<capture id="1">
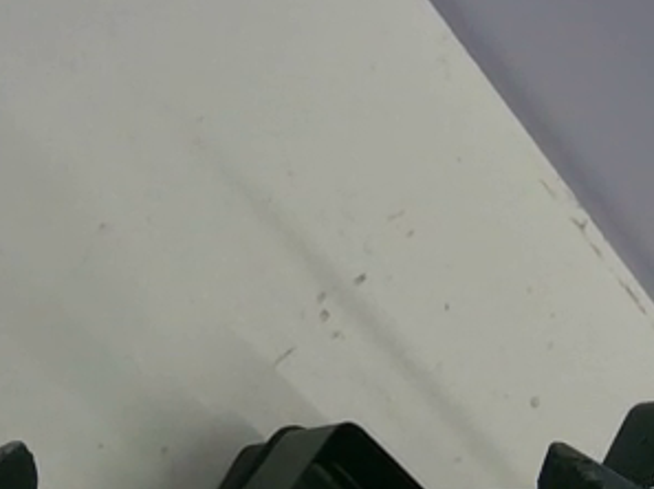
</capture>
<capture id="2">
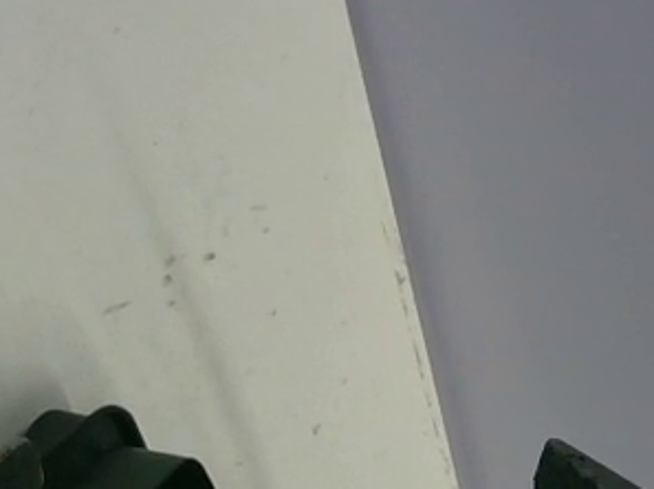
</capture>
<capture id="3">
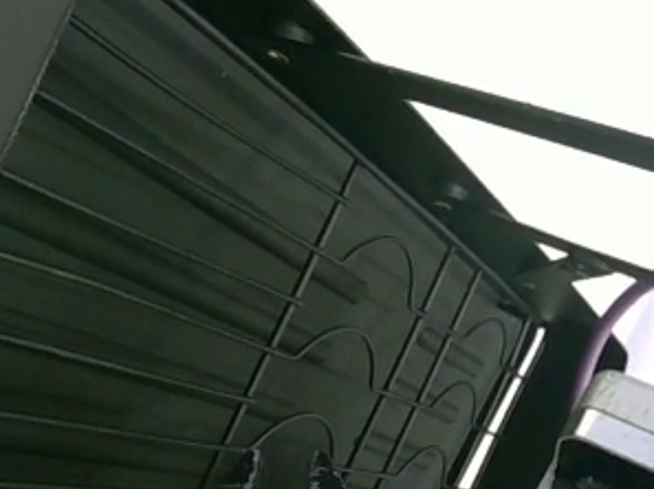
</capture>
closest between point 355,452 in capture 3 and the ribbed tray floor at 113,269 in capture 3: The ribbed tray floor at 113,269 in capture 3
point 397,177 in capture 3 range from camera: 29.4 centimeters
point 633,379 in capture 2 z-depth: 64.4 centimeters
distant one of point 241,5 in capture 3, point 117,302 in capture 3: Point 117,302 in capture 3
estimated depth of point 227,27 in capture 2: 53.3 centimeters
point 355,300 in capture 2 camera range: 63.6 centimeters
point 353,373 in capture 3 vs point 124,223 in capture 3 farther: Point 353,373 in capture 3
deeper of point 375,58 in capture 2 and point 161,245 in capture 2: Point 375,58 in capture 2
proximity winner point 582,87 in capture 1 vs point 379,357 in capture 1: Point 379,357 in capture 1
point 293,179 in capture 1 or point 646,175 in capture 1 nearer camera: Point 293,179 in capture 1
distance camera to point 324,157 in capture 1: 55.2 centimeters
